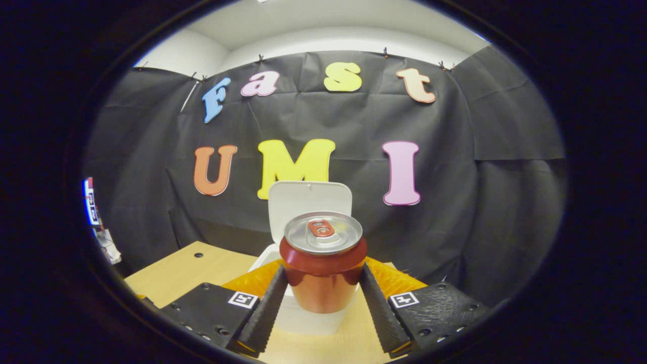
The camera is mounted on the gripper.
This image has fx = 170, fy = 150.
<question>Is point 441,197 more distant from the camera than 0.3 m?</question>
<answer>yes</answer>
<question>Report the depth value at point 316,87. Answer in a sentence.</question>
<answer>Point 316,87 lies at roughly 0.661 m from the camera.</answer>
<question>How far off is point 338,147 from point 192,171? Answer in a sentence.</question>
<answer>distance from point 192,171 to point 338,147 is roughly 0.841 m</answer>
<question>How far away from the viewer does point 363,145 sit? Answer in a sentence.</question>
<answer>Point 363,145 is at a depth of 0.652 m.</answer>
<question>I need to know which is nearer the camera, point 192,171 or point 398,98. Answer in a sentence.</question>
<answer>Between point 192,171 and point 398,98, the one closer to the camera is point 398,98.</answer>
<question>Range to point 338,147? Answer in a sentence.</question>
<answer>The z-distance from the camera to point 338,147 is 0.664 m.</answer>
